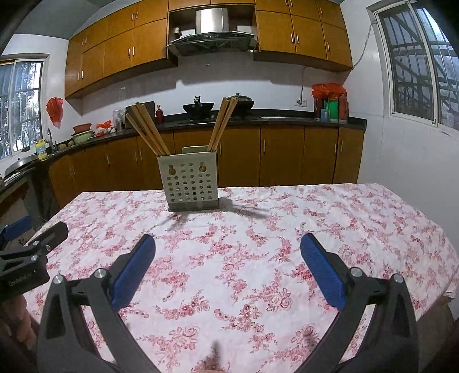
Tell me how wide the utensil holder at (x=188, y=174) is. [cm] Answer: I'd put it at 13.1 cm.
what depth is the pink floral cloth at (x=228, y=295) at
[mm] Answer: Around 215 mm.
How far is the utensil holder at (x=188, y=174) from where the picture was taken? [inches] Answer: The utensil holder at (x=188, y=174) sits about 15.4 in away.
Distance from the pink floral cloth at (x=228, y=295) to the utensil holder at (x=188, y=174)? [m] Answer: 0.268 m or so.
